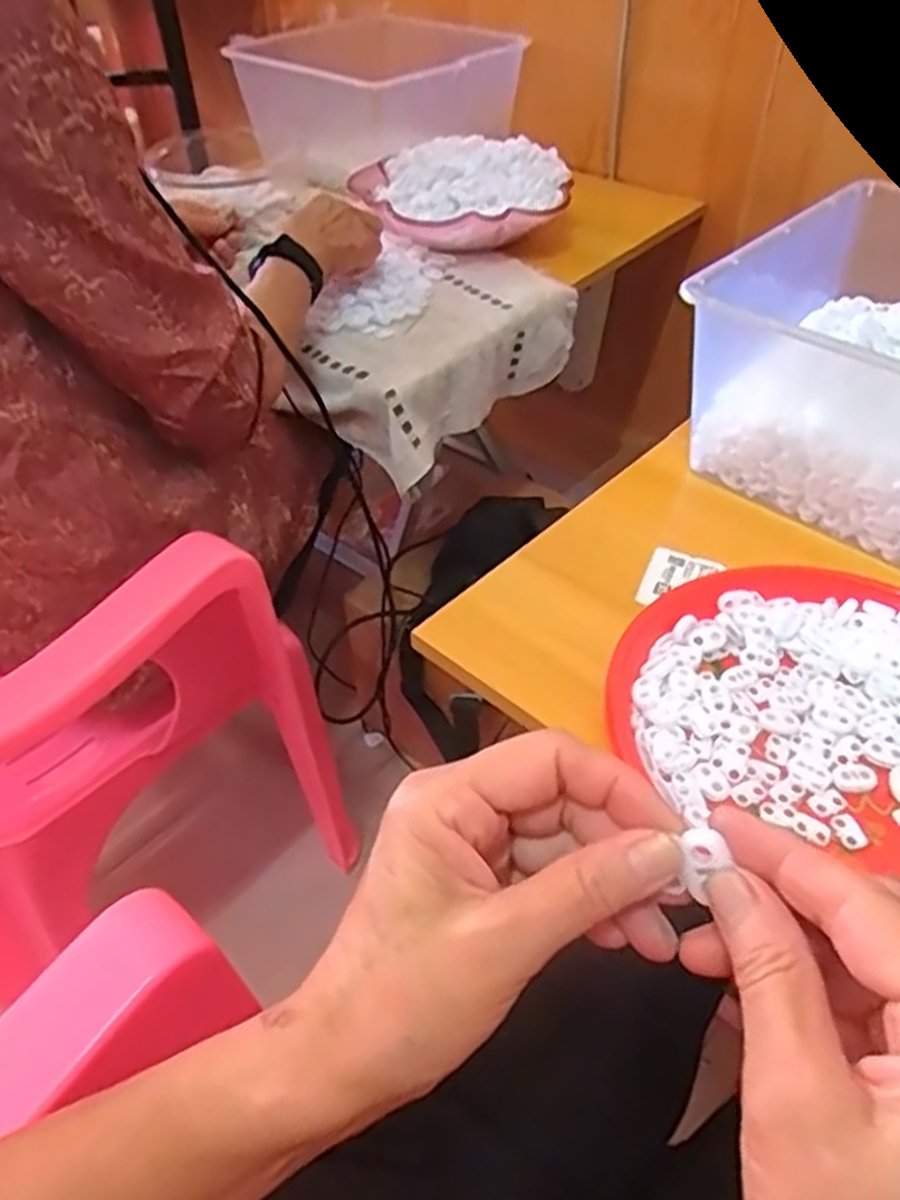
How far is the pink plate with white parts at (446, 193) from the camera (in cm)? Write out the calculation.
Edges: (347, 184), (572, 184)
True size ≈ 25.0 cm
Size in the image = 572 − 347 = 225 px
Focal length ≈ 830 px
Distance from the camera = focal length × true size / size in the image = 830 × 25.0 / 225 = 92.2 cm
